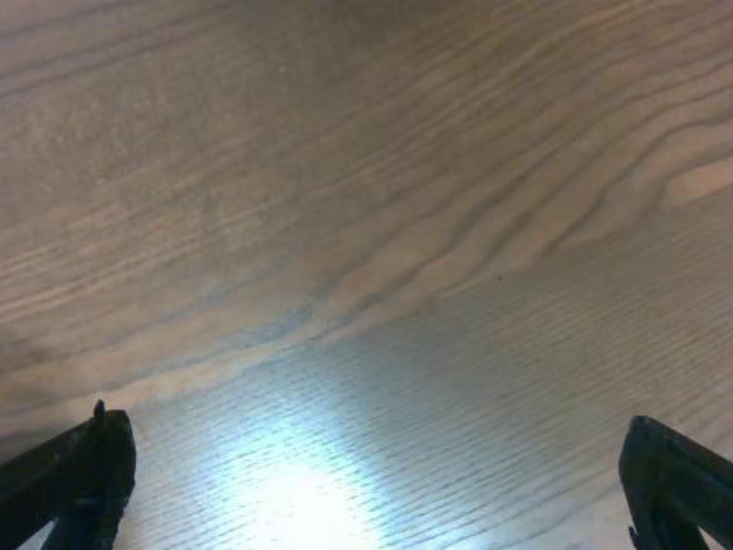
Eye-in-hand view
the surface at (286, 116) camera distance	281 mm.
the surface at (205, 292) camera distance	289 mm.
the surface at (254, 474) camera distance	300 mm.
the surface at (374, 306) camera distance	293 mm.
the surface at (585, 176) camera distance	289 mm.
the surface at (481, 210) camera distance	289 mm.
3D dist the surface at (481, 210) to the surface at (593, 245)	71 mm.
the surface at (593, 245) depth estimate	293 mm.
